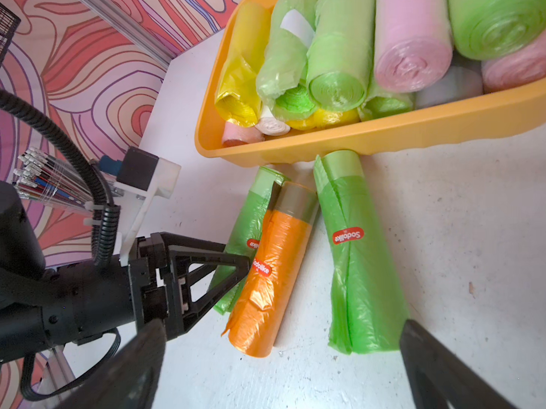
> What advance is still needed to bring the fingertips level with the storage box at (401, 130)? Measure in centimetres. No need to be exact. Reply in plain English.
Projected onto the approach axis, the distance from the fingertips to the storage box at (401, 130) comes to 11 cm.
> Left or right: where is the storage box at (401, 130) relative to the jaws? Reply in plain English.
To reach the storage box at (401, 130), the hand has to go right.
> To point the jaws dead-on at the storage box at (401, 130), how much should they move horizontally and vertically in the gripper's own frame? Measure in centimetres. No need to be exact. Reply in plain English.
The alignment correction needed for the storage box at (401, 130) in the end effector's frame is 8 cm right and 5 cm up.
